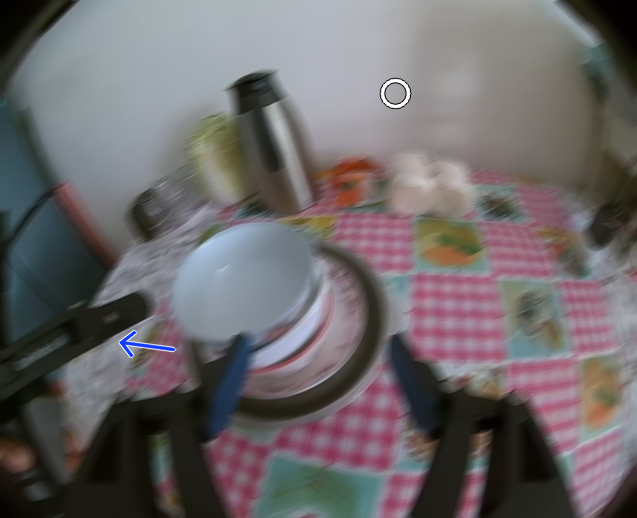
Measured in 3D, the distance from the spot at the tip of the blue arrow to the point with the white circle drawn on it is 0.75 m.
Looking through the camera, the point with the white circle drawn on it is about 0.39 m away.
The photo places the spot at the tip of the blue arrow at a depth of 0.35 m.
